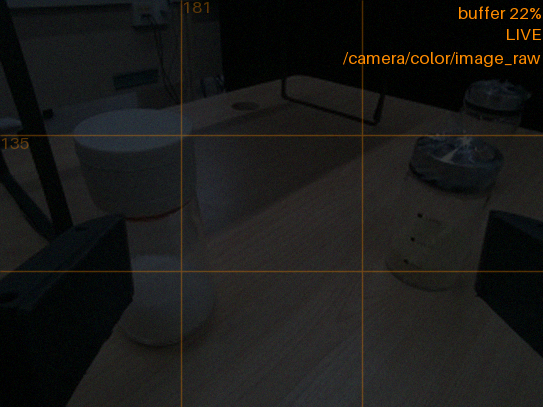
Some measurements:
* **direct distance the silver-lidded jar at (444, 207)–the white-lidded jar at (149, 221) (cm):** 20.2
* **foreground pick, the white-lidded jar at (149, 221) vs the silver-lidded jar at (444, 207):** white-lidded jar
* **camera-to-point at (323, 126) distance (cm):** 61.5
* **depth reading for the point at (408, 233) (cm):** 29.5
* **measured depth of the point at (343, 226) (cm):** 38.2
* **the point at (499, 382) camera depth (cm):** 24.0
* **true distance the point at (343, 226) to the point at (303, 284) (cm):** 9.7
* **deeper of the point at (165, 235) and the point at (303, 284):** point at (303, 284)
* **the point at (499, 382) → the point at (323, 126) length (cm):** 45.2
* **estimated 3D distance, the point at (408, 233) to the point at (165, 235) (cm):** 18.9
